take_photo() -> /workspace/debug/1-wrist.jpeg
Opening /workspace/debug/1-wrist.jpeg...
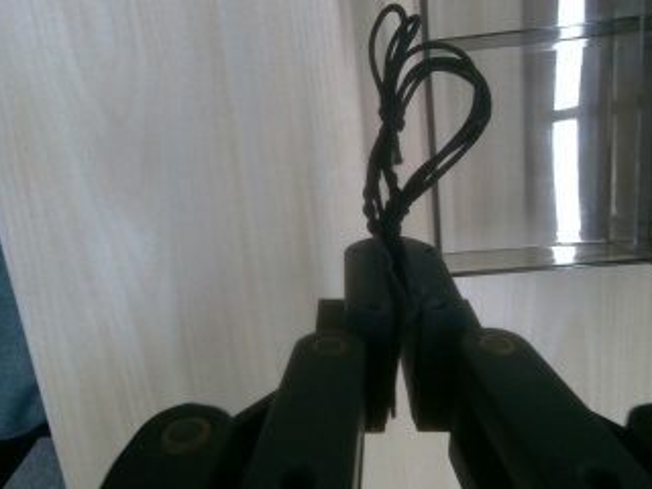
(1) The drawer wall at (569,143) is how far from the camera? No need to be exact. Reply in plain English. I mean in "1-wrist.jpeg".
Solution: The distance from the camera to the drawer wall at (569,143) comes out to 19 cm.
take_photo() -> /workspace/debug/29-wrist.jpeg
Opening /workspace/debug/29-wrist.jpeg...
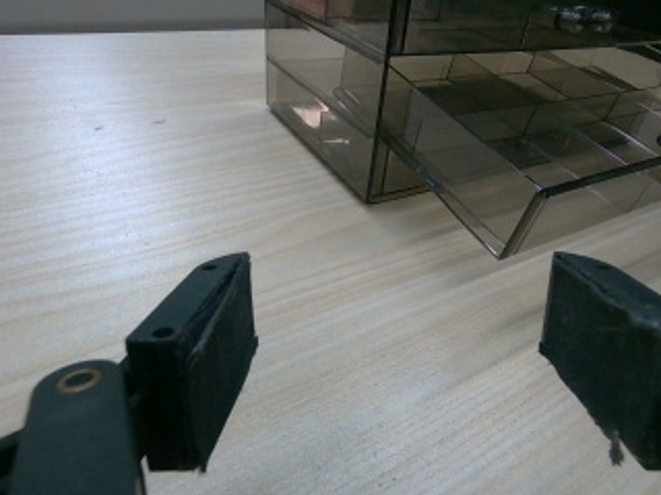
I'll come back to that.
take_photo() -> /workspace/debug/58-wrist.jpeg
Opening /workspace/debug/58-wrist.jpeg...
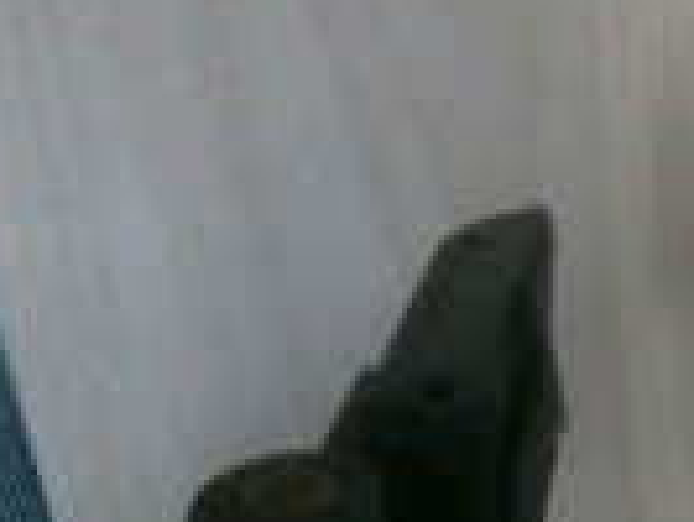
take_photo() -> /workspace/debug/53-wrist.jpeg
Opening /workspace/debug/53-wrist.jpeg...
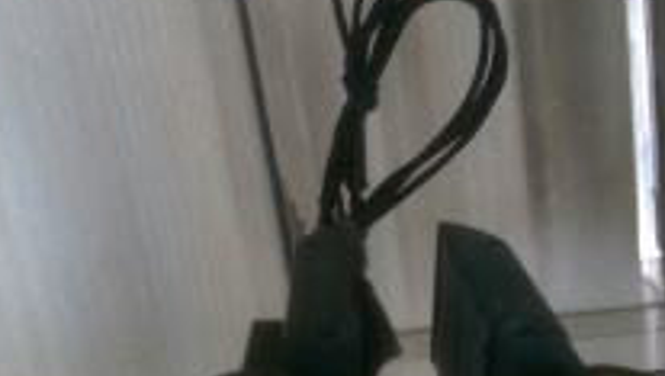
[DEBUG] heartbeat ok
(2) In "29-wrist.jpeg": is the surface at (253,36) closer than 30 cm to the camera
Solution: No
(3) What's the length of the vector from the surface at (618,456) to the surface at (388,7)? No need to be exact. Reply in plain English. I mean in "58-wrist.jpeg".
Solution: The vector from the surface at (618,456) to the surface at (388,7) has a length of 6 cm.
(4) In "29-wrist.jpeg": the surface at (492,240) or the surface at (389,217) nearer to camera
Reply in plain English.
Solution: Of the surface at (492,240) and the surface at (389,217), the camera is closer to the surface at (492,240).
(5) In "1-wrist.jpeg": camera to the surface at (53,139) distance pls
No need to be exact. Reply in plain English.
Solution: The camera sees the surface at (53,139) at a depth of 19 cm.
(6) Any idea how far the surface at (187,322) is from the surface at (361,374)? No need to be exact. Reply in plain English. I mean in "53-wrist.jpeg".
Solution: Measured point to point, the surface at (187,322) and the surface at (361,374) are 10 cm apart.
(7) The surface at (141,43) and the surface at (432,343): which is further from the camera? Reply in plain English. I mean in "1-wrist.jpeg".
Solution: Of the two, the surface at (141,43) and the surface at (432,343), the farther is the surface at (141,43).
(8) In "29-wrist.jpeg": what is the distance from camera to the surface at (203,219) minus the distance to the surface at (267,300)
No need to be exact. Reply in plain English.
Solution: The surface at (203,219) sits deeper in the scene than the surface at (267,300), by 4 cm.
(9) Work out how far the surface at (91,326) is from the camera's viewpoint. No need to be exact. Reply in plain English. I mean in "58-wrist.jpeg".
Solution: From where the picture was taken, the surface at (91,326) is about 15 cm away.
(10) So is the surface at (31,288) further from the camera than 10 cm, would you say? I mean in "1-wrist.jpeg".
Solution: Yes
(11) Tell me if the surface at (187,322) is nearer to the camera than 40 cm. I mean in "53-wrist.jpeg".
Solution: Yes
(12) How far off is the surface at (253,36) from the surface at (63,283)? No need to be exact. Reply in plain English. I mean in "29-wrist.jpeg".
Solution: The straight-line distance between the surface at (63,283) and the surface at (253,36) is 41 cm.
